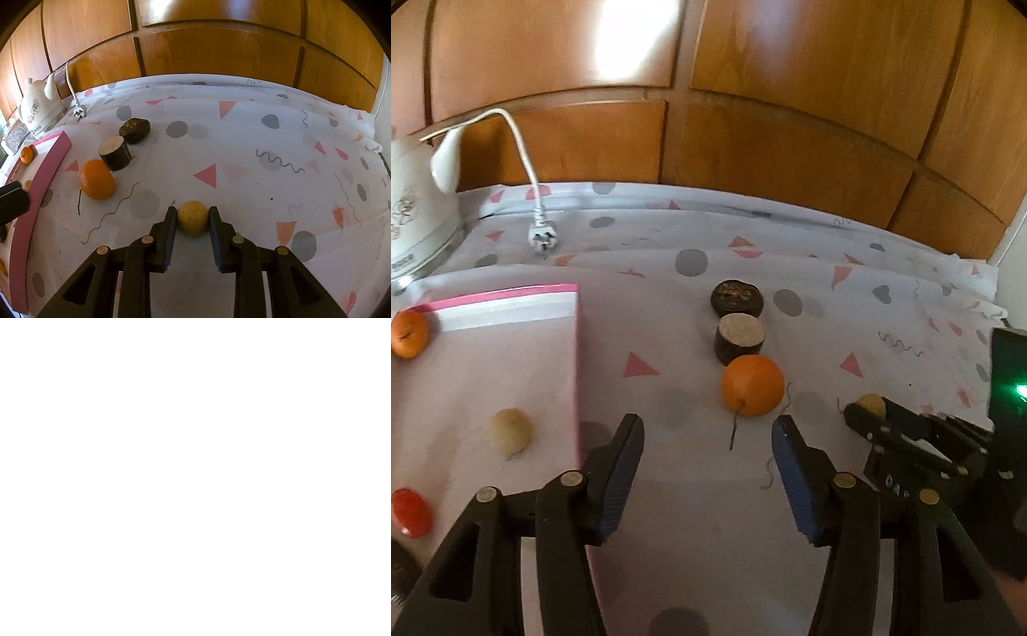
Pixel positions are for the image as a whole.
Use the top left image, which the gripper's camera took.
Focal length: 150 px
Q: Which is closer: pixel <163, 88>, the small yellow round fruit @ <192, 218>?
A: The small yellow round fruit @ <192, 218>, by the look of it.
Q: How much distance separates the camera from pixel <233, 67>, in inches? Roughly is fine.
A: About 11 in from the camera.
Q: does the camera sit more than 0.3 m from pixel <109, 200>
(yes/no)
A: No.
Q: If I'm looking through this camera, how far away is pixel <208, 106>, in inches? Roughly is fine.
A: Estimated at 8 in.
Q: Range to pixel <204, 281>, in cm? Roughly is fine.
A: I'd say 9 cm.
